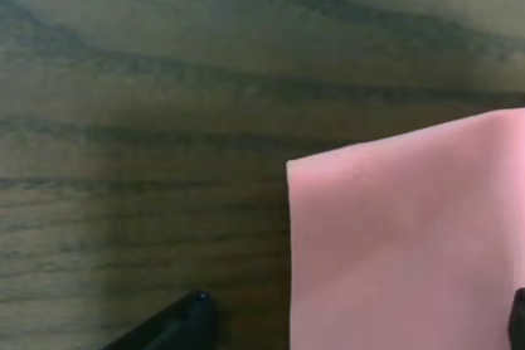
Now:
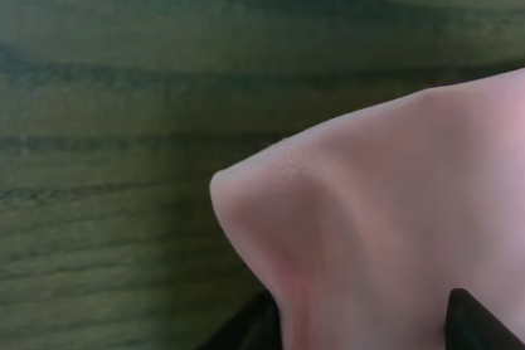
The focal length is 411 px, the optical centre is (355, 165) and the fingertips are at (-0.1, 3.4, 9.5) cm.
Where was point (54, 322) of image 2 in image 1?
[103, 320]
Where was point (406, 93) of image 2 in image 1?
[476, 112]
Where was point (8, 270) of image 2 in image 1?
[56, 262]
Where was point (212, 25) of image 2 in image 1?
[287, 31]
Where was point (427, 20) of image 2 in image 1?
[493, 47]
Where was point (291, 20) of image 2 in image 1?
[365, 34]
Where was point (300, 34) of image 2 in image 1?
[373, 48]
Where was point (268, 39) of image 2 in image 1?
[342, 50]
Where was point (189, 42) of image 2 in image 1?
[263, 44]
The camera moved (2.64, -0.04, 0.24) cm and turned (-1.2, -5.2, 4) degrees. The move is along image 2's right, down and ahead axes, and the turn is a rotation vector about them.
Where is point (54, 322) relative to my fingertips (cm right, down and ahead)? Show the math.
Match in image 1: (103, 320)
Lens distortion: small
Without the rotation = (103, 320) rotated by (1.2, 5.2, -4) degrees = (164, 318)
Parallax in x = 164 − 54 = 110 px
Pixels from centre = 164 − 355 = -191 px
Depth = (focal length × move right − pixels from centre × move ahead) / parallax = (411 × 2.64 − (-191) × 0.24) / 110 = (1085.04 − (-45.84)) / 110 = 1130.88 / 110 = 10.3 cm
Right of the camera = (x − centre x) × depth / focal length = (54 − 355) × 10.3 / 411 = -7.5 cm
Down from the camera = (y − centre y) × depth / focal length = (322 − 165) × 10.3 / 411 = 3.9 cm
Offset = (right, down, depth) − fingertips = (-7.5, 3.9, 10.3) − (-0.1, 3.4, 9.5) = (-7.4, 0.5, 0.8) cm
Between the fingers? no
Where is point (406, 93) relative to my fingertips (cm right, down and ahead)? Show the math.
Match in image 1: (476, 112)
Lens distortion: small
Without the rotation = (476, 112) rotated by (1.2, 5.2, -4) degrees = (514, 91)
Parallax in x = 514 − 406 = 108 px
Pixels from centre = 514 − 355 = 159 px
Depth = (focal length × move right − pixels from centre × move ahead) / parallax = (411 × 2.64 − 159 × 0.24) / 108 = (1085.04 − 38.16) / 108 = 1046.88 / 108 = 9.7 cm
Right of the camera = (x − centre x) × depth / focal length = (406 − 355) × 9.7 / 411 = 1.2 cm
Down from the camera = (y − centre y) × depth / focal length = (93 − 165) × 9.7 / 411 = -1.7 cm
Offset = (right, down, depth) − fingertips = (1.2, -1.7, 9.7) − (-0.1, 3.4, 9.5) = (1.3, -5.1, 0.2) cm
Between the fingers? no
